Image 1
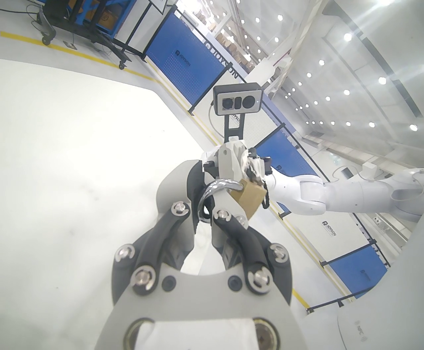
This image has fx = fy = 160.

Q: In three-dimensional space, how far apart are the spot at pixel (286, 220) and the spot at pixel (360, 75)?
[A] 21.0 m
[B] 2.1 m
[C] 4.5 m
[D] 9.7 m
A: C
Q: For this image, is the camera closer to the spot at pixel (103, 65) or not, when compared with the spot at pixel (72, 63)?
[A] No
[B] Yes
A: A
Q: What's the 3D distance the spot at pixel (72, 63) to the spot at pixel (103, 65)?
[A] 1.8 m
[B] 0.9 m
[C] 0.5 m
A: C
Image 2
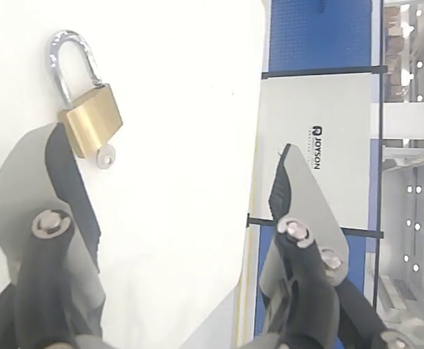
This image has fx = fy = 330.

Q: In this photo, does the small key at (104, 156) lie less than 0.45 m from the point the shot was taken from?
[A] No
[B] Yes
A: B
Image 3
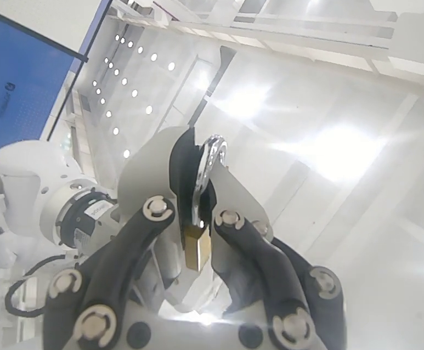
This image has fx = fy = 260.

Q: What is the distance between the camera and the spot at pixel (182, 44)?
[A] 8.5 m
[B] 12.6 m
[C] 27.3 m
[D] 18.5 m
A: A
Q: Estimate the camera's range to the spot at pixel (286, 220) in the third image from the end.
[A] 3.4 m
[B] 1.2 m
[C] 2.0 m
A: A
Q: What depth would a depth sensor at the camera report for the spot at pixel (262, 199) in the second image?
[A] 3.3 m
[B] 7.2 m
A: A
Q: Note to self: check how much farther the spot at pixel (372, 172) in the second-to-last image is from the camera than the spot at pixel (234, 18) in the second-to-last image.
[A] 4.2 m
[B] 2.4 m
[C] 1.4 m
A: B
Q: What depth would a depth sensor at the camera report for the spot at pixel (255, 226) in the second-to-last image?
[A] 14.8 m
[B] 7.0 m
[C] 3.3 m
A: C
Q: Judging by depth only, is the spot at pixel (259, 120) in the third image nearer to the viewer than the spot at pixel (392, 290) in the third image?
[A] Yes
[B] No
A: B
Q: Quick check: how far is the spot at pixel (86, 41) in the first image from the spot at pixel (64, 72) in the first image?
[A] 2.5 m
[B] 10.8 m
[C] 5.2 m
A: A
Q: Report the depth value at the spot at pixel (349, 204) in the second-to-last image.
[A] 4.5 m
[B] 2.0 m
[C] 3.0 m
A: C
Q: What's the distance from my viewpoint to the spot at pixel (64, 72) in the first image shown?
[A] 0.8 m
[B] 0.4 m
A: B
